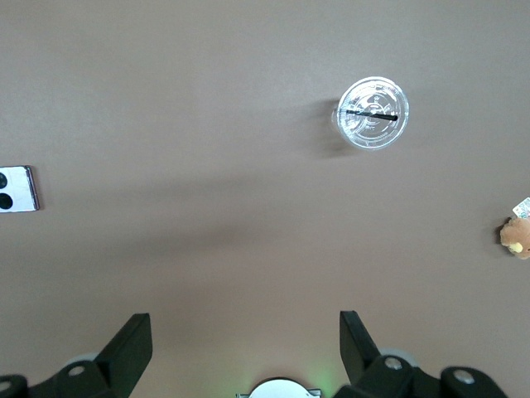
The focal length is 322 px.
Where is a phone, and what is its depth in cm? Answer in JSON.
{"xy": [17, 190], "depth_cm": 59.5}
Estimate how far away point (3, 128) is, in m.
0.59
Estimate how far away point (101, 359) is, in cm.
11.5
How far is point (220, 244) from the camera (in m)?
0.64
